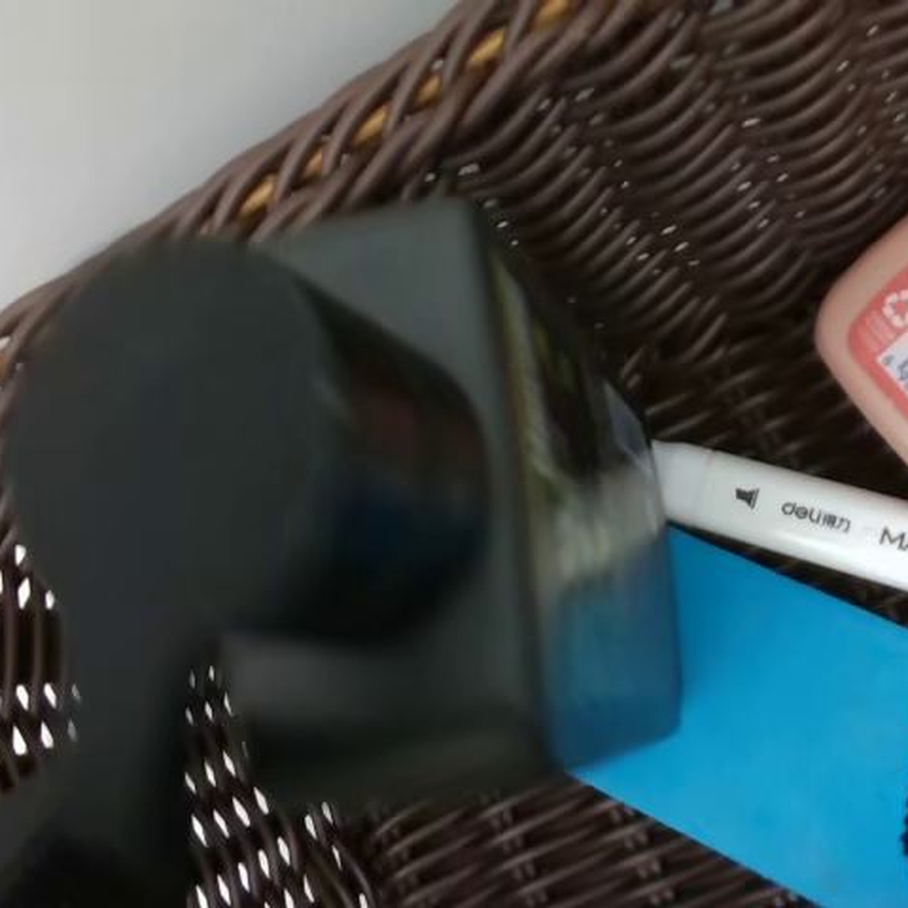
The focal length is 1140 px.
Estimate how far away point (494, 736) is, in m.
0.11
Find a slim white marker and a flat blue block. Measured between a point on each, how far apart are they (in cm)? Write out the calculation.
Slim white marker: at (882, 545), depth ≈ 20.6 cm
Flat blue block: at (806, 727), depth ≈ 20.5 cm
Difference across the image ≈ 3.5 cm
Depth difference = 20.6 - 20.5 = 0.1 cm
Total distance = √(difference across the image² + depth difference²) = √(3.5² + 0.1²) = 3.5 cm
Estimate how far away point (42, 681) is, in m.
0.21
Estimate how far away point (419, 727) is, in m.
0.11
